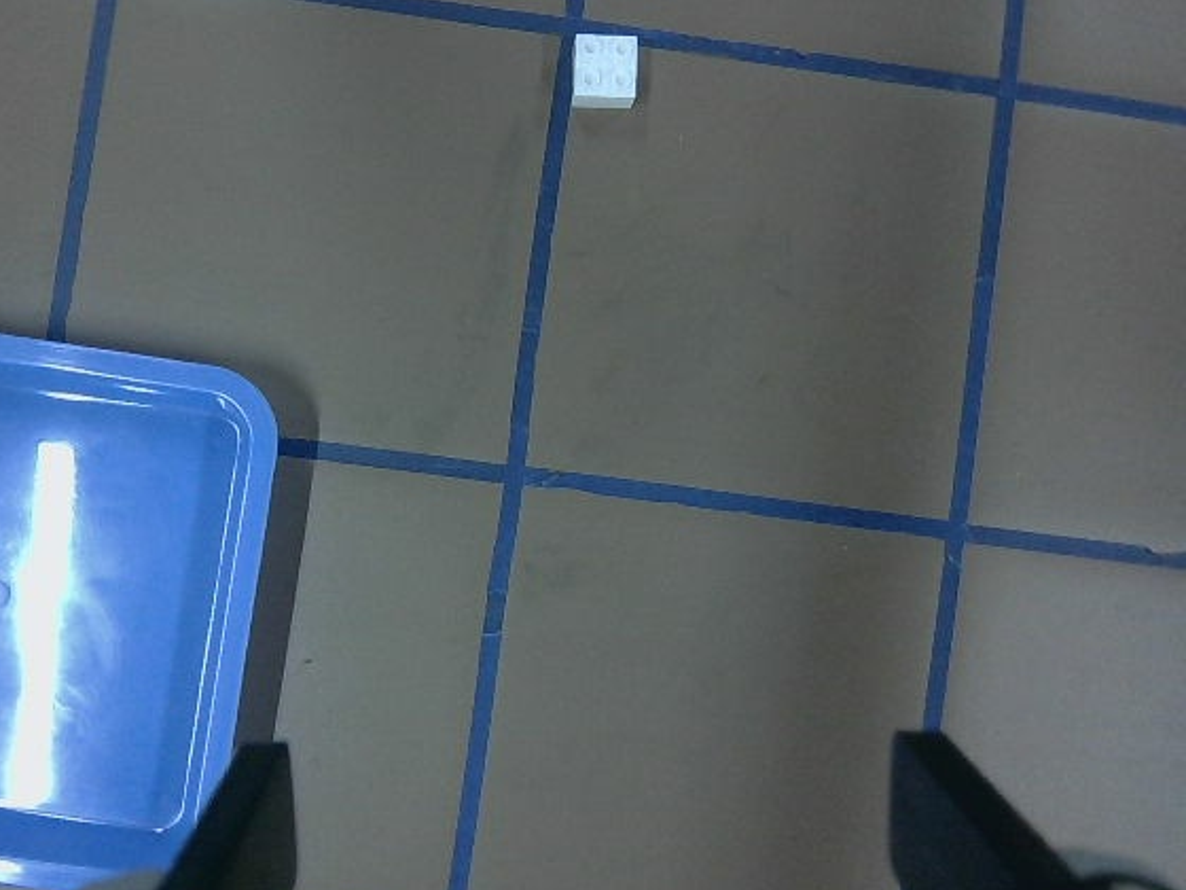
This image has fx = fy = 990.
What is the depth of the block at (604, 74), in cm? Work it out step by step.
Physical size ≈ 3.6 cm
Endpoints: (604, 34), (604, 107)
Size in pixels = 107 - 34 = 73 px
Distance = focal length · physical size / size in pixels = 990 · 3.6 / 73 = 48.8 cm
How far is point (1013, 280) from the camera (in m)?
0.528
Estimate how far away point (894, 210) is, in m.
0.527
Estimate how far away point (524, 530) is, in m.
0.518
